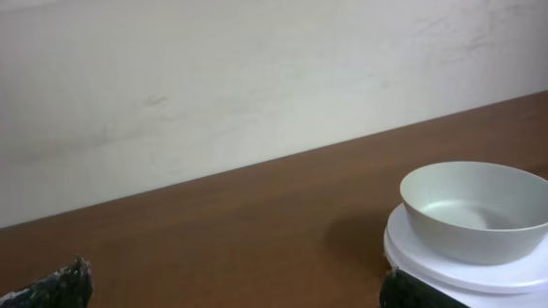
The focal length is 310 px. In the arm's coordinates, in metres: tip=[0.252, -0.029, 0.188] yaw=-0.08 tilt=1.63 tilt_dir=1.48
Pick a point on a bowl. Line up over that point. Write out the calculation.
Bowl: at (474, 209)
Going straight down, the gripper lands: below the image
Offset right in the image ~ 0.219 m
Offset up in the image ~ 0.211 m
Image right, in the arm's axes = (cos(yaw), sin(yaw)) = (cos(-0.08), sin(-0.08)) = (0.997, -0.080)
Image up, in the arm's axes = (-sin(yaw), cos(yaw)) = (0.080, 0.997)
Move = offset right * image right + offset up * image up = 0.219 * (0.997, -0.080) + 0.211 * (0.080, 0.997) = (0.235, 0.193) m
Target = tip + move = (0.252, -0.029) + (0.235, 0.193) = (0.487, 0.164) m
Distance to move = sqrt(0.235**2 + 0.193**2) = 0.304 m
Lined up to begin with (within 0.02 m)? 0.304 >= 0.02, so no
